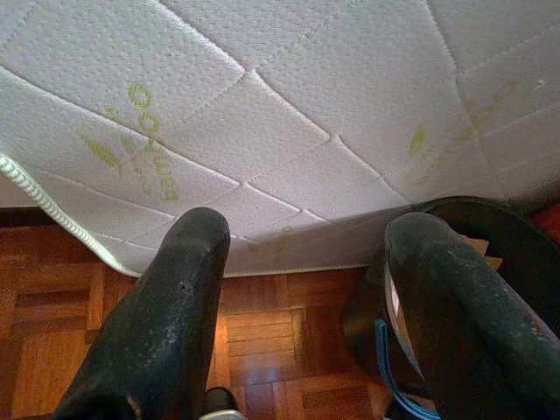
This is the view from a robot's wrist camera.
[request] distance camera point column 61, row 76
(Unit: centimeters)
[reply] Roughly 22.3 cm.
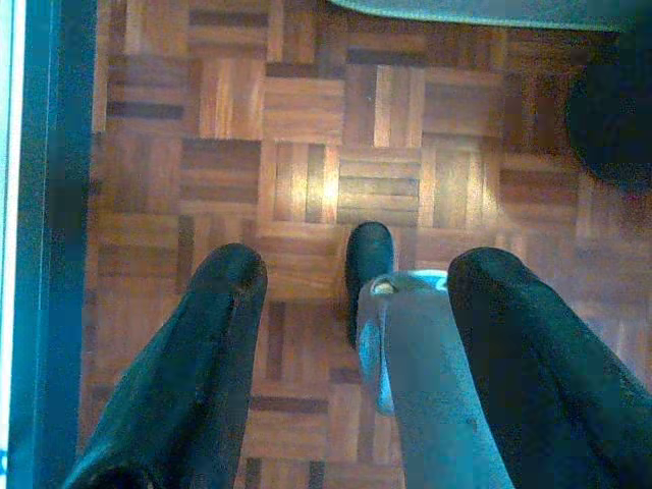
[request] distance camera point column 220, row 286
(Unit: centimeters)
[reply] Roughly 7.8 cm.
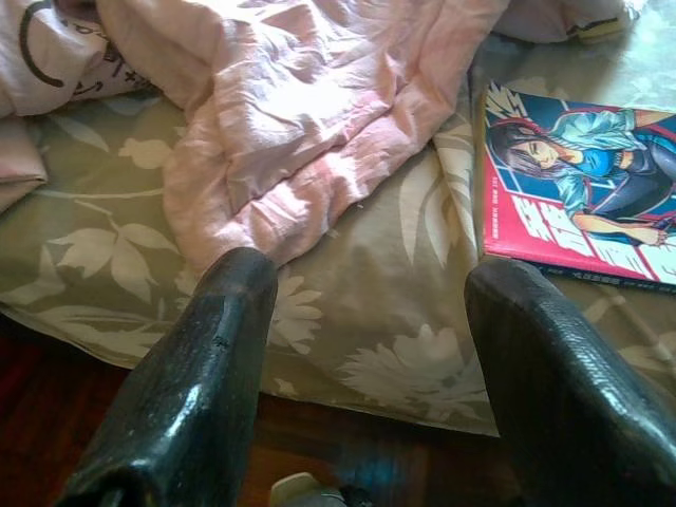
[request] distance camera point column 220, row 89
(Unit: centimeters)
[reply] Roughly 25.1 cm.
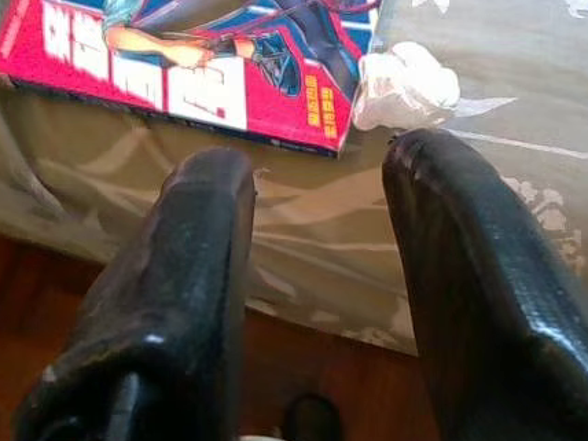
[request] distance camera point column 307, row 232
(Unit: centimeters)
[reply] Roughly 32.0 cm.
